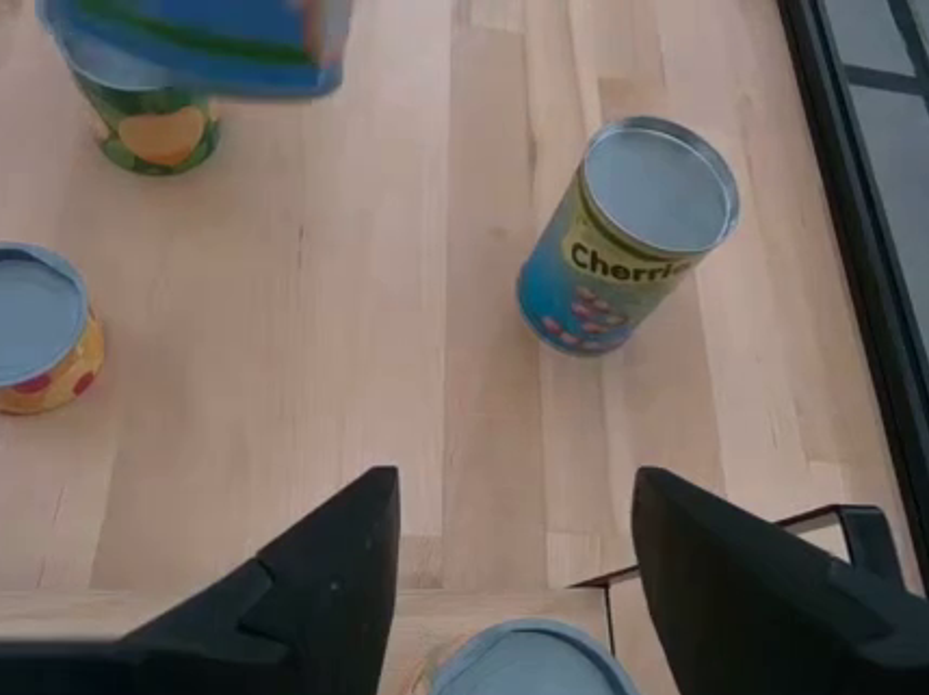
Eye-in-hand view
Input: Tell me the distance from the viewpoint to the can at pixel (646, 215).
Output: 27.8 centimeters
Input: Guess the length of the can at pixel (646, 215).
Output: 11.3 centimeters
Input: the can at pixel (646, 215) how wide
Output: 6.0 centimeters
